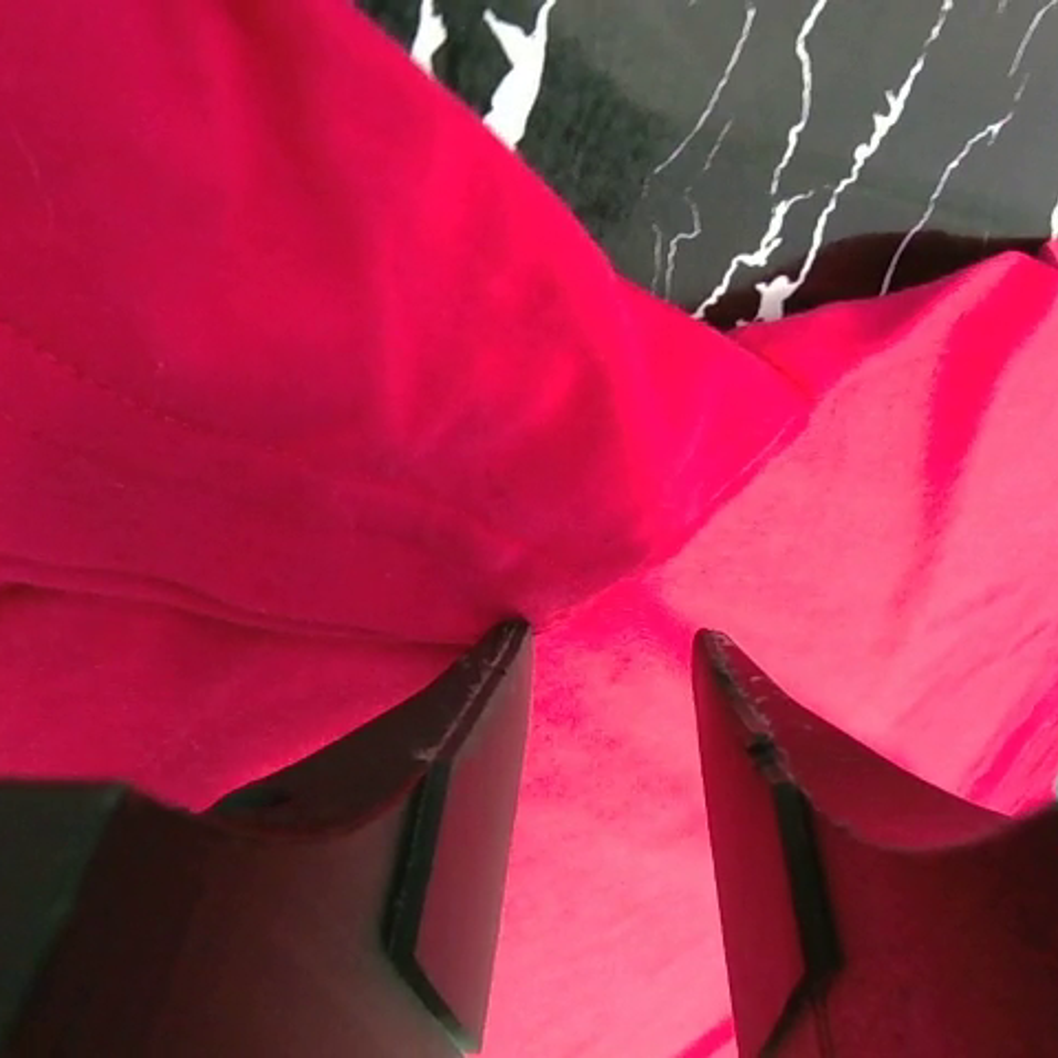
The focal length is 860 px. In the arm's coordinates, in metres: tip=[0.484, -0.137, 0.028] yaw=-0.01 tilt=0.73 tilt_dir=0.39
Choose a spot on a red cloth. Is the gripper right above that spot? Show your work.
Red cloth: pixel (289, 397)
Where the gripper would land: (571, 618)
Offset right in the image ≈ -0.042 m
Offset up in the image ≈ 0.057 m
Image right, in the arm's axes = (cos(yaw), sin(yaw)) = (cos(-0.01), sin(-0.01)) = (1.000, -0.010)
Image up, in the arm's axes = (-sin(yaw), cos(yaw)) = (0.010, 1.000)
Move = offset right × image right + offset up × image up = -0.042 × (1.000, -0.010) + 0.057 × (0.010, 1.000) = (-0.041, 0.057) m
Target = tip + move = (0.484, -0.137) + (-0.041, 0.057) = (0.443, -0.080) m
Length of the move = √((-0.041)² + 0.057²) = 0.070 m
Lined up (within 0.02 m)? 0.070 ≥ 0.02, so no
